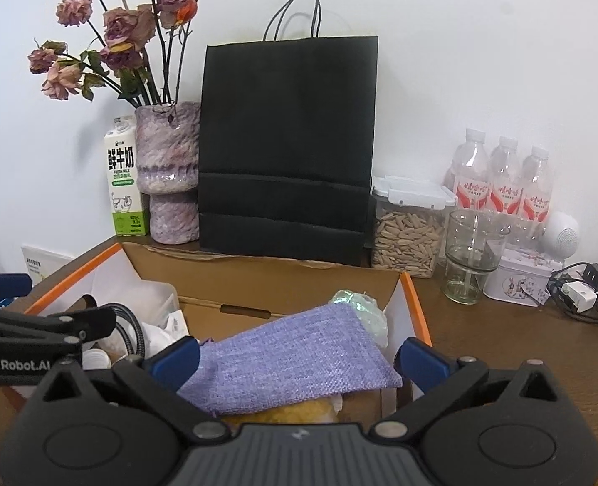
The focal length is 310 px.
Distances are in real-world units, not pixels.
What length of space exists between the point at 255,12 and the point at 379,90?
0.858 ft

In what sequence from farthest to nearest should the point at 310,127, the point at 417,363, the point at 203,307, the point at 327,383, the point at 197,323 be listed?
the point at 310,127 → the point at 203,307 → the point at 197,323 → the point at 327,383 → the point at 417,363

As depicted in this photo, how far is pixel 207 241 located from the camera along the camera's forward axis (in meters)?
0.482

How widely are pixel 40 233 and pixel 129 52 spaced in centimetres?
85.8

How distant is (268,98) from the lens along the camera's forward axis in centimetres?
38.9

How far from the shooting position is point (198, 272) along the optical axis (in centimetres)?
33.3

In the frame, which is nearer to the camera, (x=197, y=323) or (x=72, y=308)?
(x=72, y=308)

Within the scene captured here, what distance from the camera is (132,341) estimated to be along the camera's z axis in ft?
0.739

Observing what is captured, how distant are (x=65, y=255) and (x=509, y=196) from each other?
115.9cm

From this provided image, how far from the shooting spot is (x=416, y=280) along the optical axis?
424 mm

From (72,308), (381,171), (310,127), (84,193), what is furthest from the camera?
(84,193)

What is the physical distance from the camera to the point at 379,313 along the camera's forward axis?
0.863 ft

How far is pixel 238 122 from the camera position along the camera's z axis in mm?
410

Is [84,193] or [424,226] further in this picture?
[84,193]

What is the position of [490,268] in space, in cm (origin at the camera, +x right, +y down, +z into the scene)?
(25.9, 3.0, 36.0)

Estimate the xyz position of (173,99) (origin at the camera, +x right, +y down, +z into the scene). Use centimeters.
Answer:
(-21.2, -24.7, 45.4)

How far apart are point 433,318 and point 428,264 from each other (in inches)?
4.02

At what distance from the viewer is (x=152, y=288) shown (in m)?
0.299

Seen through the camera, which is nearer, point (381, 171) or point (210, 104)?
point (210, 104)

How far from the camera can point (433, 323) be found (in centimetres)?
33.2

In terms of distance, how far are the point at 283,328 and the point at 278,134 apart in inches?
10.83

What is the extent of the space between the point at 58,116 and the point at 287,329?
881mm

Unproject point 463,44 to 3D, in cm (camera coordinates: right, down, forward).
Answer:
(26.4, -32.9, 37.4)
